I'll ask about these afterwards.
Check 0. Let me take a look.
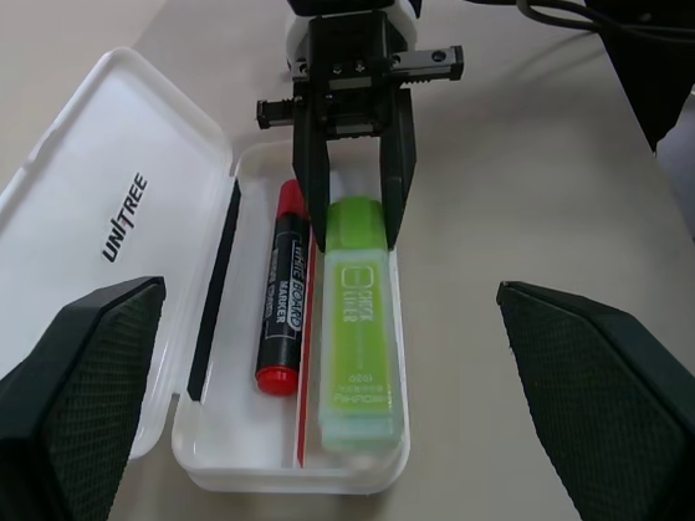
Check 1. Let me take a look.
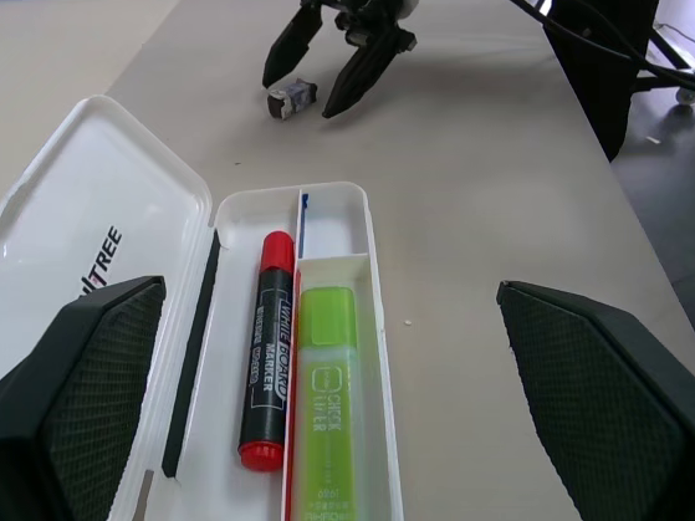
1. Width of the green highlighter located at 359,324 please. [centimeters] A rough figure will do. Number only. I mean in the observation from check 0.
3
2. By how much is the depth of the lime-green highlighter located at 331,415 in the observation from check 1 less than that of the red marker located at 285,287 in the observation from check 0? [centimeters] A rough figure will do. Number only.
4
